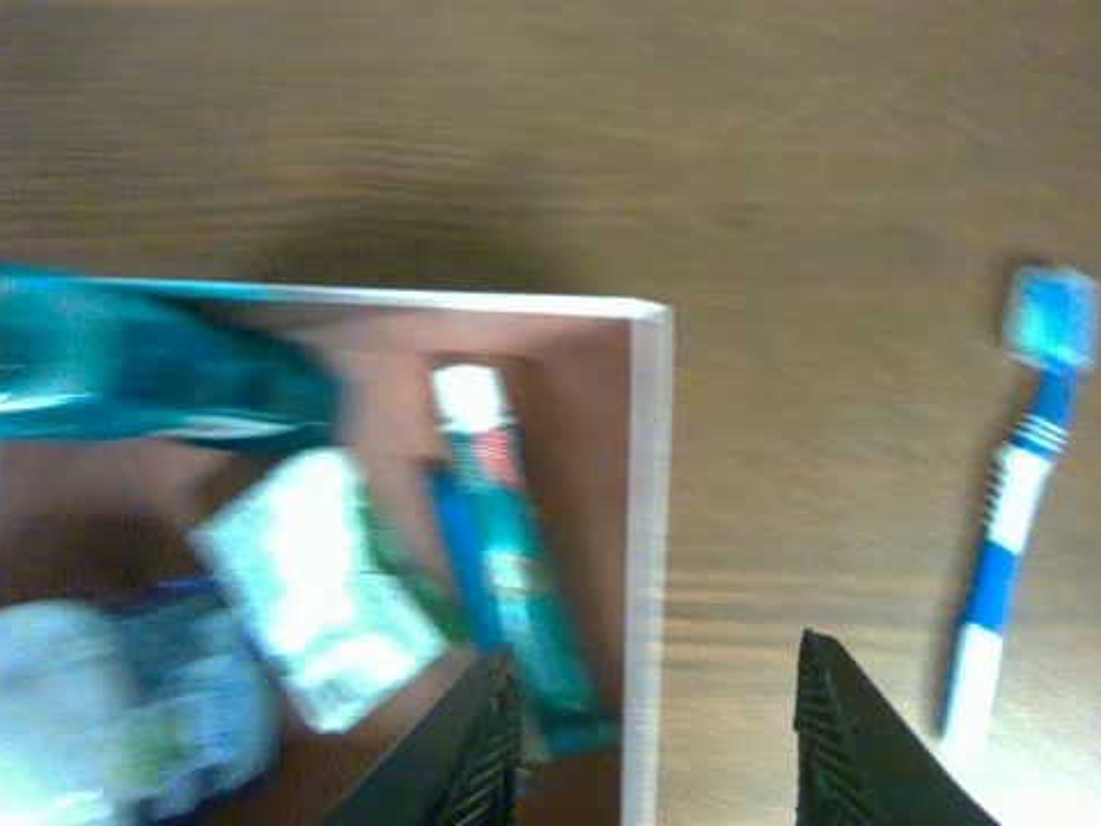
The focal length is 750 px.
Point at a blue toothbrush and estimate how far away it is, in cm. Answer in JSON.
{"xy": [1051, 331], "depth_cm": 29.0}
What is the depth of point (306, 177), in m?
0.303
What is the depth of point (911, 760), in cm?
6.4
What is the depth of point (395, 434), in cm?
28.8
